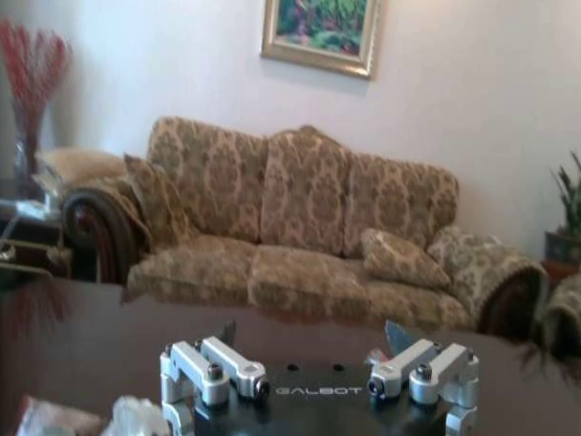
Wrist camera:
**Check if the white wad at <126, 423> is closer to camera than the point at <537, 178>.**
yes

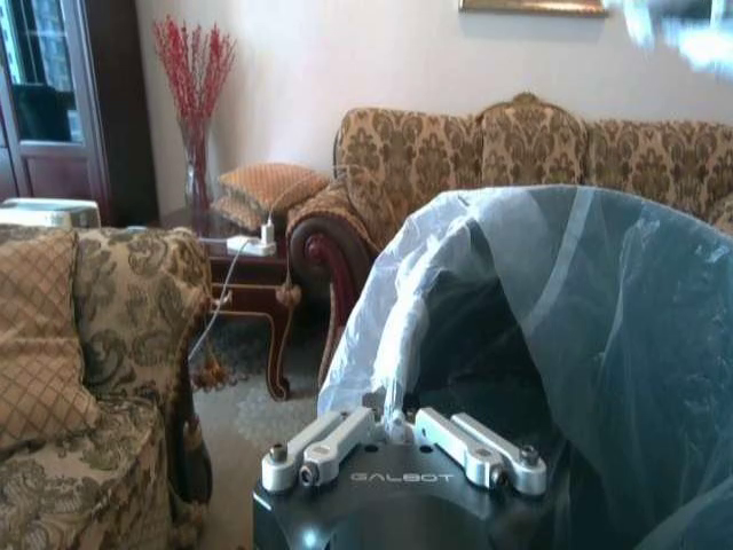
**Check if the bag at <538, 321> is closer to camera than the point at <151, 253>.**
yes

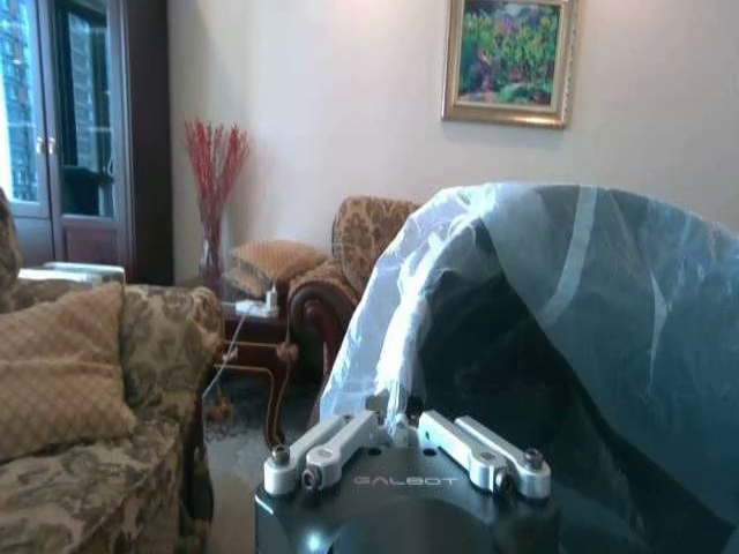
**Check if the point at <663, 25> is closer to camera than the trash bin at <576, 345>.**
no

